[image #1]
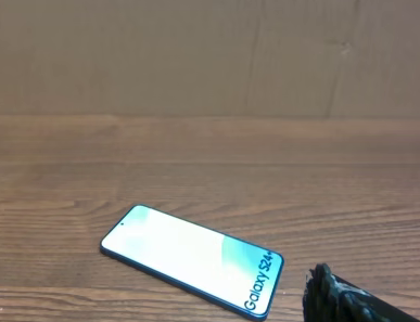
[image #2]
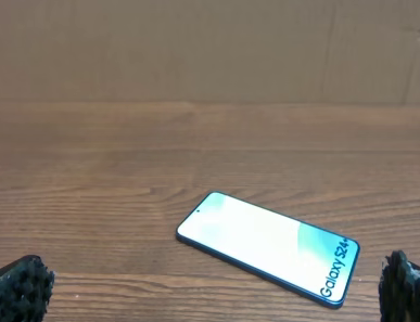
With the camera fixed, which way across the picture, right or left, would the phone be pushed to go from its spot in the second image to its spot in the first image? Left.
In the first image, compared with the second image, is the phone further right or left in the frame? Left.
